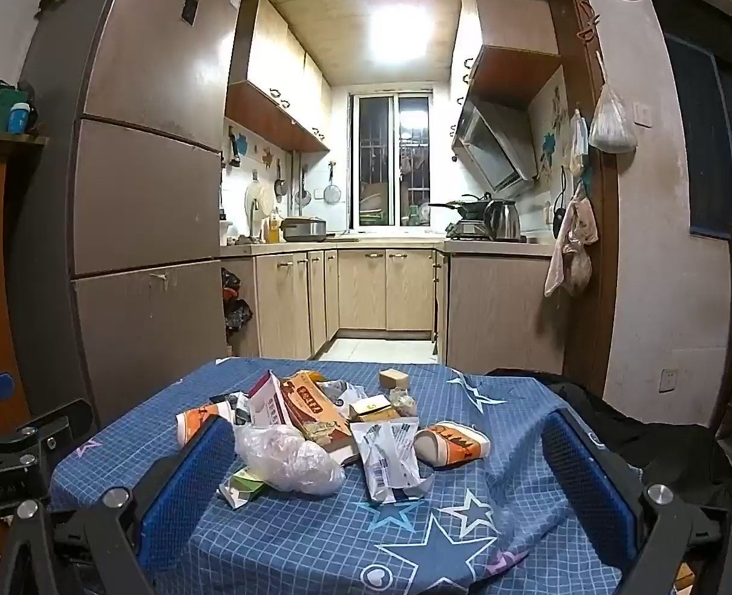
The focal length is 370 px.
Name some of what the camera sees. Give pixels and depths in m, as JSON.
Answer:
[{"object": "white wrapper", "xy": [390, 456], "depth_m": 0.386}]

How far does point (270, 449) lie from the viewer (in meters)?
0.368

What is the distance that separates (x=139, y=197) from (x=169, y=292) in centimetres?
26.3

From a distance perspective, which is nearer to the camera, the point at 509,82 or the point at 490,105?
the point at 509,82

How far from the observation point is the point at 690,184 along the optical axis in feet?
3.012

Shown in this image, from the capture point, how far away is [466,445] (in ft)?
1.391

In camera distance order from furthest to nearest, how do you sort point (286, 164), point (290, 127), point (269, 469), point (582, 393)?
1. point (286, 164)
2. point (290, 127)
3. point (582, 393)
4. point (269, 469)

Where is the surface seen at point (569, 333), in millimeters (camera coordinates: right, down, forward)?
(809, 139, 1317)

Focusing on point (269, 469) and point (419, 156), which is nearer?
point (269, 469)

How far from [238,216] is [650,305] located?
2360mm

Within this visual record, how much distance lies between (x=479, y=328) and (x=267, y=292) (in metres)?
0.951

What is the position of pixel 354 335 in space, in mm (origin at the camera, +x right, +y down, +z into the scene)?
(-94, 311, 3080)

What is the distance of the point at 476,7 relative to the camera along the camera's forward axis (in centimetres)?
120.1

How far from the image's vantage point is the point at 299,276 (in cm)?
209.3

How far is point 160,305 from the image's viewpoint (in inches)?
33.43

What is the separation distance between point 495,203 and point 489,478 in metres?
1.492

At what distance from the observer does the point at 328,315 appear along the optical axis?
8.975 ft

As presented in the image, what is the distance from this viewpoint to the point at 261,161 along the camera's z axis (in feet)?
8.932
